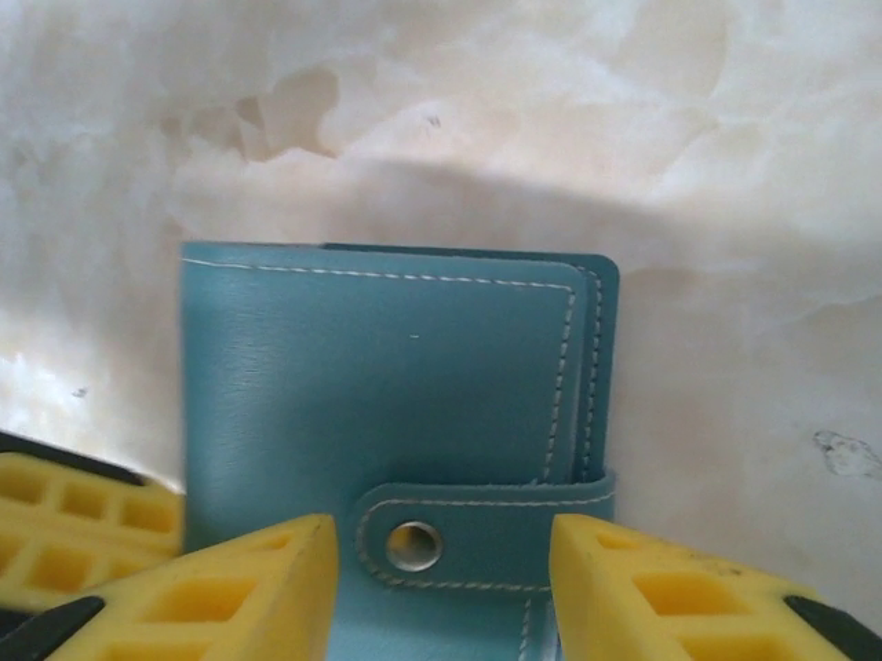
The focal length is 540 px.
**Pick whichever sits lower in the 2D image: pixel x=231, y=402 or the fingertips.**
the fingertips

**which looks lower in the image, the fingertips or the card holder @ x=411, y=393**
the fingertips

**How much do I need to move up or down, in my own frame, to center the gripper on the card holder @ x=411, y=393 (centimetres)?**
up by 2.2

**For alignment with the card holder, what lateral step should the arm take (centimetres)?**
left by 0.6

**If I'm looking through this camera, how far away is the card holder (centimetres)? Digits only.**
9.6

